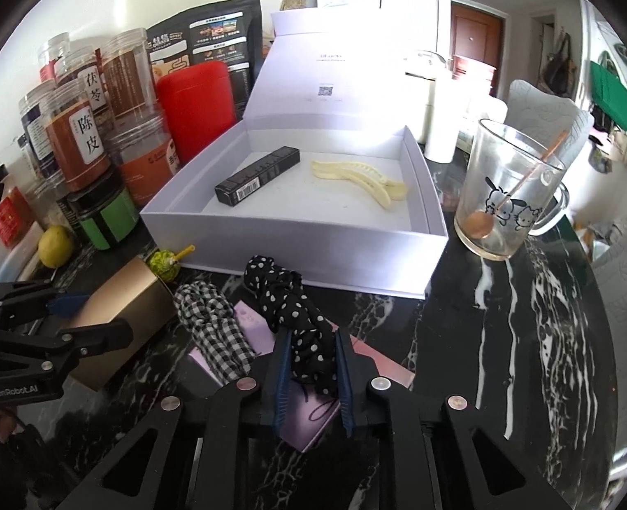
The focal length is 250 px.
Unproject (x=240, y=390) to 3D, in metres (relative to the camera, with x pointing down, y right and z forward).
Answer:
(0.043, -0.024, 0.071)

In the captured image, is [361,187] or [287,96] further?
[287,96]

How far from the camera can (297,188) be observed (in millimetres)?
270

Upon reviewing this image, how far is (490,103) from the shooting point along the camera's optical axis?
292mm

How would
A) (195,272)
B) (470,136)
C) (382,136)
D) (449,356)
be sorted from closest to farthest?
(449,356), (195,272), (382,136), (470,136)

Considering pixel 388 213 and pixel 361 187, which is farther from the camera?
pixel 361 187

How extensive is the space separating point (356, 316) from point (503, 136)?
8.08 inches

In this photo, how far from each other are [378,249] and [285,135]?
0.250 metres

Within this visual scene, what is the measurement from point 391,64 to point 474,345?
385 millimetres

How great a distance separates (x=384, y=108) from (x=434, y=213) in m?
0.204

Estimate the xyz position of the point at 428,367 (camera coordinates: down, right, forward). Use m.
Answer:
(0.070, 0.073, 0.136)

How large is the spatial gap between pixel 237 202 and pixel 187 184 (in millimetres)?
56

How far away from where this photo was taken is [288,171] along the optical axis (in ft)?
0.978

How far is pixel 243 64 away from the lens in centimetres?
30.9

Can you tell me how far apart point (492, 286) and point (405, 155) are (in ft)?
0.589

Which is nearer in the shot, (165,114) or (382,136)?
(165,114)

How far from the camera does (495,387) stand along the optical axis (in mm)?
119

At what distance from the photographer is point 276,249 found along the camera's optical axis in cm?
16.6

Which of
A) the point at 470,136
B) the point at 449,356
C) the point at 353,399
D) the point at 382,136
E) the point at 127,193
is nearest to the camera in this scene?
the point at 353,399

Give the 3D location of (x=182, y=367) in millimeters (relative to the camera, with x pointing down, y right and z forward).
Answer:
(74, -87, 141)

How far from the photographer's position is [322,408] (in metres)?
0.111

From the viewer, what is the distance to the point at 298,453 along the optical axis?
0.106 m

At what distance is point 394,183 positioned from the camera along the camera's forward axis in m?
0.236
